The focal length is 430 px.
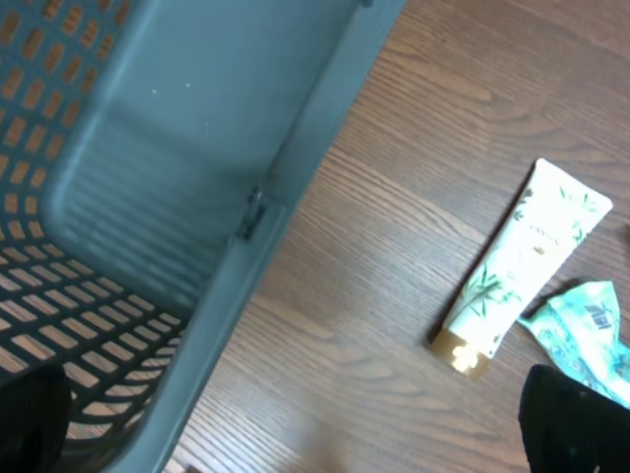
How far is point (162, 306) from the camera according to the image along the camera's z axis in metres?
0.430

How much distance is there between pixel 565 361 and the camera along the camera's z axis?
39.2 centimetres

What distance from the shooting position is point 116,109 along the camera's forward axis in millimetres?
450

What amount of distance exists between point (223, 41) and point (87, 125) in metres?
0.173

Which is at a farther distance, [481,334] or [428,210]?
[428,210]

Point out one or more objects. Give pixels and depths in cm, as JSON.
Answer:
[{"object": "basket", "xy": [196, 171], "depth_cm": 44.3}, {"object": "tube", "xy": [524, 263], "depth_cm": 39.5}]

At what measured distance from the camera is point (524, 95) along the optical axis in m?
0.429

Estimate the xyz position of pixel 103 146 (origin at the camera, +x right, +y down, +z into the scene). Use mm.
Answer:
(-231, -98, 450)

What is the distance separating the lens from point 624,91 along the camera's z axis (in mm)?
423

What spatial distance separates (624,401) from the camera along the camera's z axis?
379 millimetres

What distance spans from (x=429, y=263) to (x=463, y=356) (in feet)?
0.308

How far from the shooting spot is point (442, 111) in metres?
0.433

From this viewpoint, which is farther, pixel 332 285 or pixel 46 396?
pixel 332 285

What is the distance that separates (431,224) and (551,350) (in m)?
0.156

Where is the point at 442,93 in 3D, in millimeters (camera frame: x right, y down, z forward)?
(127, -142, 434)

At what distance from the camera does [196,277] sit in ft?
1.439

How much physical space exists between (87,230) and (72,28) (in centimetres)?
20.0

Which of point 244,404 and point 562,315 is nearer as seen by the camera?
point 562,315
